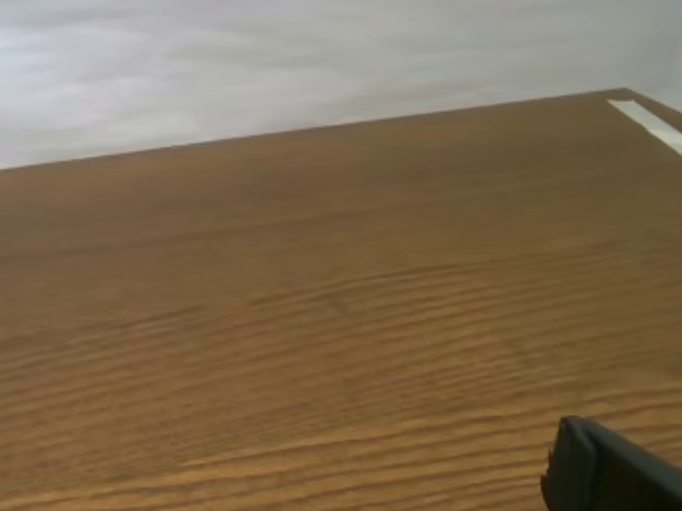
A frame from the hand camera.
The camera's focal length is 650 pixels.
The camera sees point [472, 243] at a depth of 47 cm.
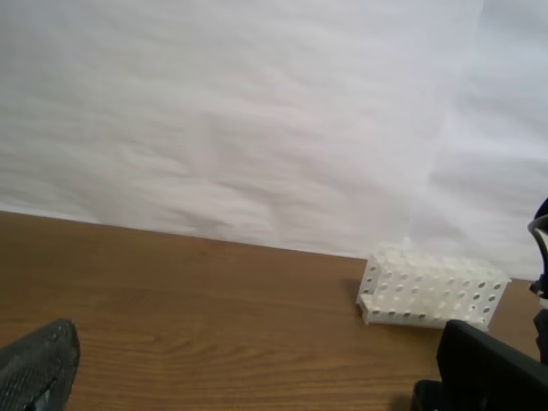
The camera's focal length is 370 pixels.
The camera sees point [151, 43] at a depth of 54 cm.
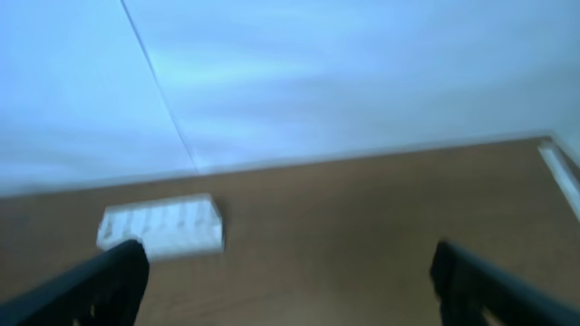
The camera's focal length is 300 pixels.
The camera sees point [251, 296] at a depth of 47 cm.
